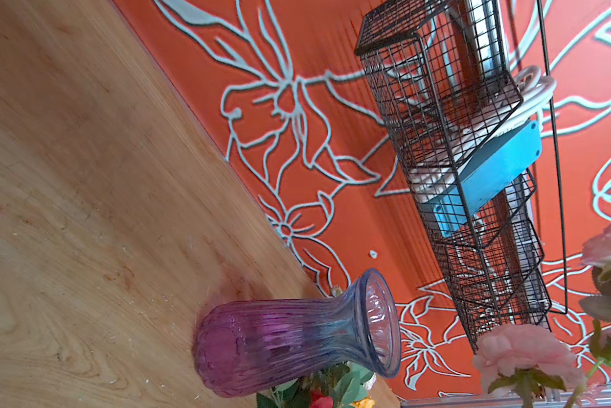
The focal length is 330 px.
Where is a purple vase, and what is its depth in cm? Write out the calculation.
Location: (262, 342)
Opposite edges: (194, 346), (397, 321)
Span in pixels = √((397 - 194)² + (346 - 321)²) = 205 px
Physical span ≈ 22.8 cm
Distance from the camera = focal length · physical span / span in pixels = 330 · 22.8 / 205 = 36.7 cm
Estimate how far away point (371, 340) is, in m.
0.284
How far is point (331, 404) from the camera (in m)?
0.504
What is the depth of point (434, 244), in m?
0.419
